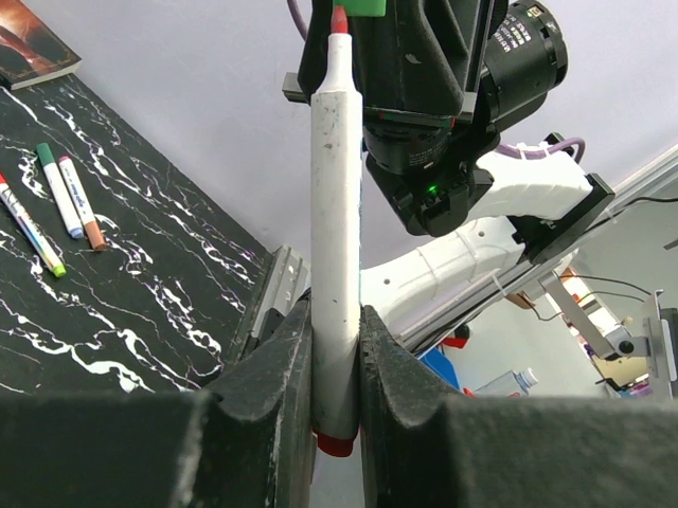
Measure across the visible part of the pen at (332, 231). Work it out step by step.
Physical size ≈ 1.2 cm
Endpoints: (310, 231), (359, 231)
Size in pixels = 359 - 310 = 49 px
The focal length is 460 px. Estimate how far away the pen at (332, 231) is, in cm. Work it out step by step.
Distance = focal length × physical size / size in pixels = 460 × 1.2 / 49 = 11.3 cm
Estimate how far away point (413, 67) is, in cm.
14.5
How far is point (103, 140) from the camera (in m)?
0.590
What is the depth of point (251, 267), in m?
0.681
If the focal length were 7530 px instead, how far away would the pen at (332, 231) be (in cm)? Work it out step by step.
Distance = focal length × physical size / size in pixels = 7530 × 1.2 / 49 = 184.4 cm
